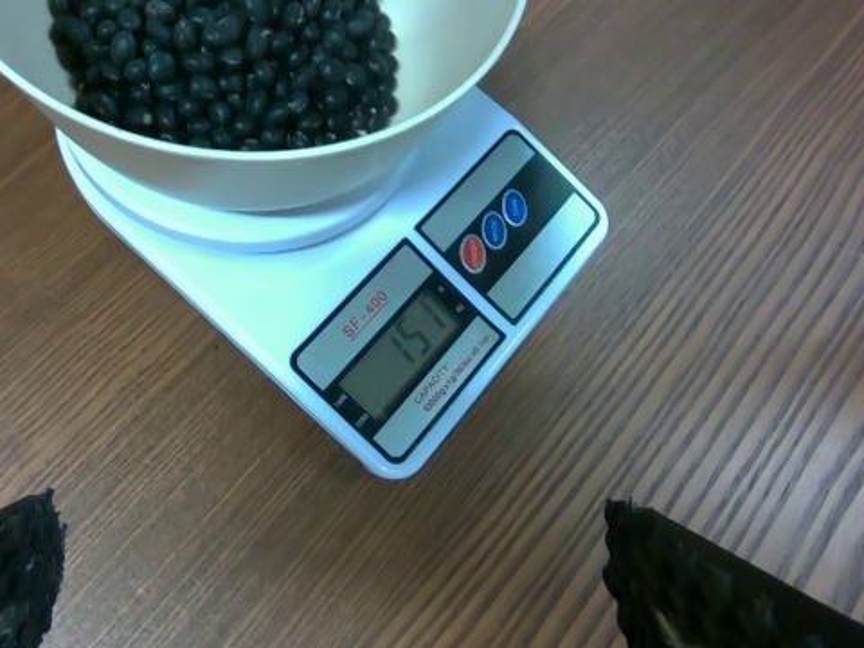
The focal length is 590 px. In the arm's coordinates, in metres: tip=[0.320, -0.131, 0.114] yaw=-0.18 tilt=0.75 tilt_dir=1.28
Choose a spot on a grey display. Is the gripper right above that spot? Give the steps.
Grey display: pixel (404, 348)
Going straight down, the gripper lands at: (310, 512)
Gap right in the picture ≈ 0.033 m
Gap up in the picture ≈ 0.060 m
Picture right, in the arm's axes = (cos(yaw), sin(yaw)) = (cos(-0.18), sin(-0.18)) = (0.984, -0.179)
Picture up, in the arm's axes = (-sin(yaw), cos(yaw)) = (0.179, 0.984)
Move = gap right * picture right + gap up * picture up = 0.033 * (0.984, -0.179) + 0.060 * (0.179, 0.984) = (0.043, 0.053) m
Target = tip + move = (0.320, -0.131) + (0.043, 0.053) = (0.363, -0.078) m
Length of the move = sqrt(0.043^2 + 0.053^2) = 0.068 m
Lined up (within 0.02 m)? 0.068 >= 0.02, so no
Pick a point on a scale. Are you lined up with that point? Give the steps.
Scale: pixel (247, 270)
Going straight down, the gripper lands at: (310, 512)
Gap right in the picture ≈ -0.026 m
Gap up in the picture ≈ 0.086 m
Picture right, in the arm's axes = (cos(yaw), sin(yaw)) = (cos(-0.18), sin(-0.18)) = (0.984, -0.179)
Picture up, in the arm's axes = (-sin(yaw), cos(yaw)) = (0.179, 0.984)
Move = gap right * picture right + gap up * picture up = -0.026 * (0.984, -0.179) + 0.086 * (0.179, 0.984) = (-0.010, 0.089) m
Target = tip + move = (0.320, -0.131) + (-0.010, 0.089) = (0.310, -0.042) m
Length of the move = sqrt((-0.010)^2 + 0.089^2) = 0.090 m
Lined up (within 0.02 m)? 0.090 >= 0.02, so no
